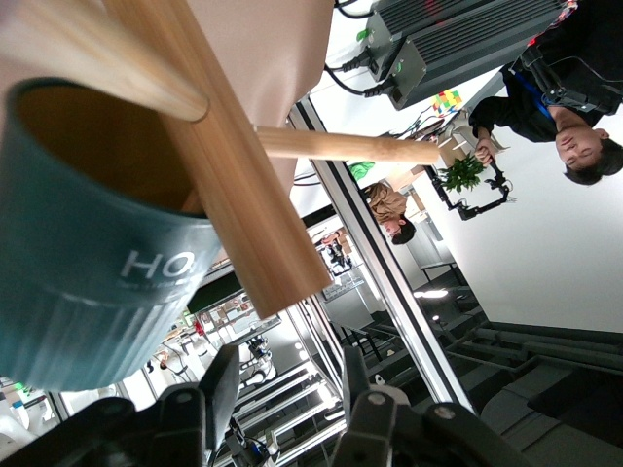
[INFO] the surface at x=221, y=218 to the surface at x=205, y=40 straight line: 5.8 cm
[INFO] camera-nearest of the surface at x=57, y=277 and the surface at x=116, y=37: the surface at x=116, y=37
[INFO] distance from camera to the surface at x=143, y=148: 13.0 cm
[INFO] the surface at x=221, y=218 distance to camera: 10.4 cm
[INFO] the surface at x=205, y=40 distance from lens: 11.6 cm
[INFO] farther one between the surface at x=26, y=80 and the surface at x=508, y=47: the surface at x=508, y=47
